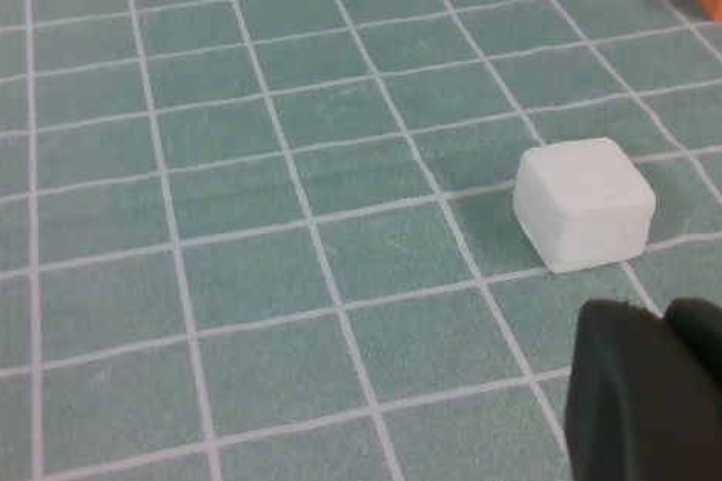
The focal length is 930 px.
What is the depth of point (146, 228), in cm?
34.8
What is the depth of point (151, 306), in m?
0.32
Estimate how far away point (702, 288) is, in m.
0.32
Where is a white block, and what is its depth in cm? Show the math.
Location: (584, 202)
Edge pixels: (516, 216), (652, 191)
Size in pixels = √((652 − 516)² + (216 − 191)²) = 138 px
Actual size ≈ 4.7 cm
Distance = focal length × actual size ÷ size in pixels = 930 × 4.7 ÷ 138 = 31.7 cm
